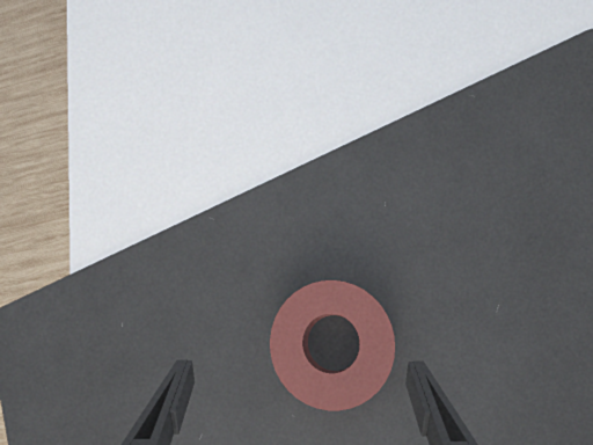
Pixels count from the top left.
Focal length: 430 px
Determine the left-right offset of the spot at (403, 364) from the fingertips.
Right: 0.059 m
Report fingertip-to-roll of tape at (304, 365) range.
0.119 m
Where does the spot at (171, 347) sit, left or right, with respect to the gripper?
Left
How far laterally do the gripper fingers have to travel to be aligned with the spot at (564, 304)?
Right: 0.147 m
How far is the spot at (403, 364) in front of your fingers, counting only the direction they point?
0.097 m
